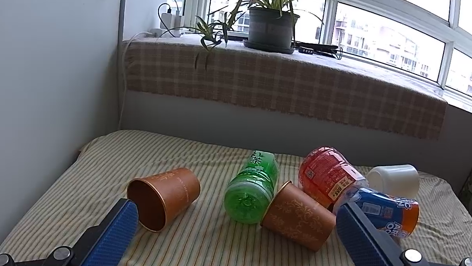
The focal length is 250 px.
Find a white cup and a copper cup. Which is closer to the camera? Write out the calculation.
White cup: pixel (395, 181), depth ≈ 34.6 cm
Copper cup: pixel (162, 195), depth ≈ 26.2 cm
Compare the depths: 26.2 < 34.6
Closer: copper cup
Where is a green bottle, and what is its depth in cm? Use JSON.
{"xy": [250, 191], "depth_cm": 29.9}
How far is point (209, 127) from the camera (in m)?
0.615
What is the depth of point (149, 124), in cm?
63.1
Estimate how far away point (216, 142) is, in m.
0.628
